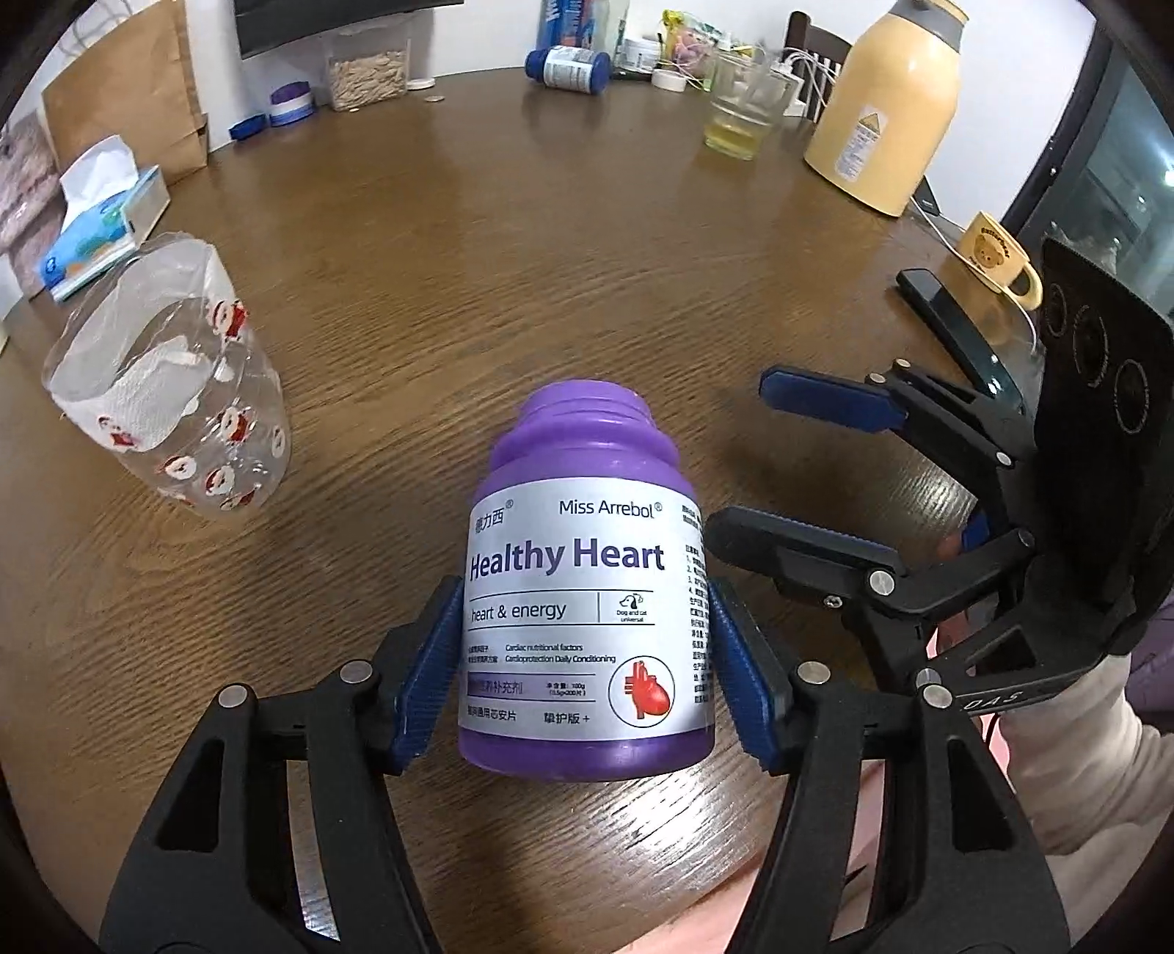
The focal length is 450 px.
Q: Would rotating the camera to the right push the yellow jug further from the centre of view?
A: no
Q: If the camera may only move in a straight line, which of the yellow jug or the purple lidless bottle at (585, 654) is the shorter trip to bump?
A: the purple lidless bottle
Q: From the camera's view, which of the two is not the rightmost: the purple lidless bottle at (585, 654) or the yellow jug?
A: the purple lidless bottle
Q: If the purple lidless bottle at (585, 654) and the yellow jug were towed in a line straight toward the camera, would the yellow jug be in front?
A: no
